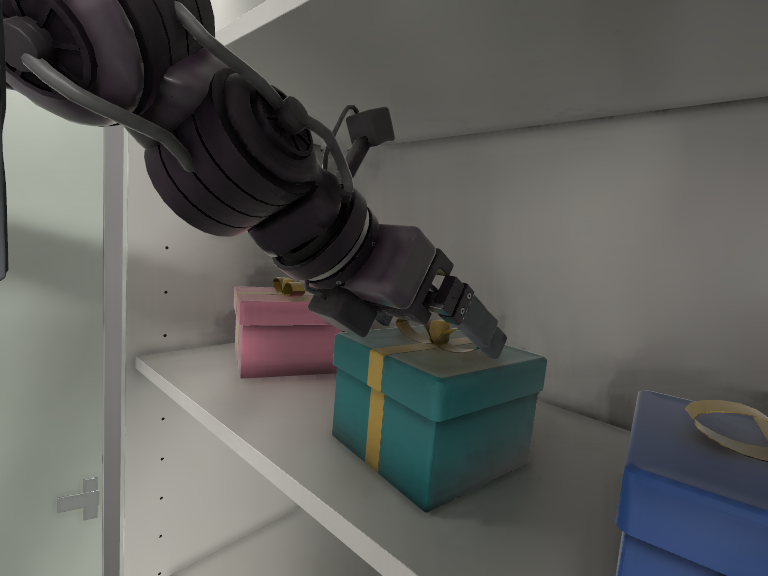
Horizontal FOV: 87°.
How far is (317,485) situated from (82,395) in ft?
1.35

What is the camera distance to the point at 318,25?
0.32 metres

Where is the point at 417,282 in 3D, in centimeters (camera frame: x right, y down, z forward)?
(2.0, -0.3, 24.4)

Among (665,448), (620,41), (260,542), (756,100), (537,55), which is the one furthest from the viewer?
(260,542)

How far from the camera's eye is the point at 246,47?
0.37 meters

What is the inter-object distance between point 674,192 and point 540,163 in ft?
0.50

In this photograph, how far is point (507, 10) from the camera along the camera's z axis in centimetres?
27.5

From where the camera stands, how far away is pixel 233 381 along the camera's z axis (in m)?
0.50

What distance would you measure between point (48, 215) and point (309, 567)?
658mm

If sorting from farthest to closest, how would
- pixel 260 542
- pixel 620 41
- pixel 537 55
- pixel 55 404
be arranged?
pixel 260 542
pixel 55 404
pixel 537 55
pixel 620 41

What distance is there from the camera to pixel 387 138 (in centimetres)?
27.9

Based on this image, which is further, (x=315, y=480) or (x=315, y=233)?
(x=315, y=480)

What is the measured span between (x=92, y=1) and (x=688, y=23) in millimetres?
343

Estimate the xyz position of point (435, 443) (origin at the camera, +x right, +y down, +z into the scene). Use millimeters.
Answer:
(36, 109, 282)

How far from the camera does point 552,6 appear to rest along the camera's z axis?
26.6cm

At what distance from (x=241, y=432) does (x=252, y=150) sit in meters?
0.29

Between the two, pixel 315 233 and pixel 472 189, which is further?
pixel 472 189

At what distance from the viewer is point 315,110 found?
1.753 feet

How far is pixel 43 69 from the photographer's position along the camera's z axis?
0.455 ft

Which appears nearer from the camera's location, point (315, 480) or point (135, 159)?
point (315, 480)

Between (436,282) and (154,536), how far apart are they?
0.58m

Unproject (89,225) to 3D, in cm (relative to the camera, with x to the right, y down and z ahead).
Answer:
(-37.1, -7.9, 50.8)

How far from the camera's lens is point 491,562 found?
24.7 cm
